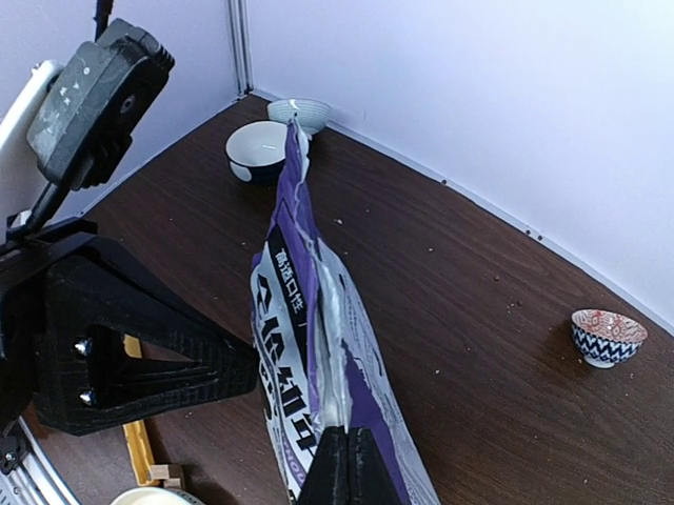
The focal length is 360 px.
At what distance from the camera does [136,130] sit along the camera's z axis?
571mm

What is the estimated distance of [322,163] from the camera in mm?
592

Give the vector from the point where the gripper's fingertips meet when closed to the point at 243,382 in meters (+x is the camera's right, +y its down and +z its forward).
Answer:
(-0.037, -0.007, 0.026)

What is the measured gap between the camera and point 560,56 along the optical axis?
13.99 inches

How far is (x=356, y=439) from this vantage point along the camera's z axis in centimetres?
8.1

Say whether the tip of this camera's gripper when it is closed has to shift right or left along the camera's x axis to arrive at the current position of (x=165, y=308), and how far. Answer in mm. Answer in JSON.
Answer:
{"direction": "left", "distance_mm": 61}

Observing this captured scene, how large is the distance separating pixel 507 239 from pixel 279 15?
22.44 inches

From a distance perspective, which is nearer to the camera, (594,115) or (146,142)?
(594,115)

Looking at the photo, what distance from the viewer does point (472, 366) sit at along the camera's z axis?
411mm

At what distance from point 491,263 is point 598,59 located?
0.331 m

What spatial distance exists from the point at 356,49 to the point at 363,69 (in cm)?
3.8

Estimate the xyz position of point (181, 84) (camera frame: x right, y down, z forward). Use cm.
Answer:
(-31.7, -32.6, 60.6)

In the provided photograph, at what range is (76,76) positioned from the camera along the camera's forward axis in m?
0.074

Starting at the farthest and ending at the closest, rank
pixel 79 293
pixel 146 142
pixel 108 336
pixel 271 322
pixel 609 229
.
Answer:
pixel 146 142 > pixel 609 229 > pixel 271 322 > pixel 108 336 > pixel 79 293

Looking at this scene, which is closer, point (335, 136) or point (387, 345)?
point (387, 345)

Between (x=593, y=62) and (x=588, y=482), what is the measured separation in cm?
54.0

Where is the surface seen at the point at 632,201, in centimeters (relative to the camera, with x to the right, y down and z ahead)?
(43.4, -7.2, 40.9)

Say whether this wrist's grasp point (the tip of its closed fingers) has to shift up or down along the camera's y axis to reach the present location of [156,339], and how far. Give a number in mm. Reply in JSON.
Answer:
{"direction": "up", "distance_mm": 26}

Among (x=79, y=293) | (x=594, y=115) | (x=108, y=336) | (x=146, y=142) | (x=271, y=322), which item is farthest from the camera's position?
(x=146, y=142)

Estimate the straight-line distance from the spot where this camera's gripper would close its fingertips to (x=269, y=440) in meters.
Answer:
0.310

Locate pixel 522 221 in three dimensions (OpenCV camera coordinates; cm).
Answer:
(31.4, -4.9, 56.7)

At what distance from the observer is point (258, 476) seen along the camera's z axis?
324 millimetres

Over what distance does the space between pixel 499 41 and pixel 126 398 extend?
1.738ft

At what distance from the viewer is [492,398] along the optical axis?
1.272ft

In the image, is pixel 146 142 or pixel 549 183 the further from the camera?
pixel 146 142

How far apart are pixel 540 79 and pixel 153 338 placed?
0.512 m

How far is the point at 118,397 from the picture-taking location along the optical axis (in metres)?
0.103
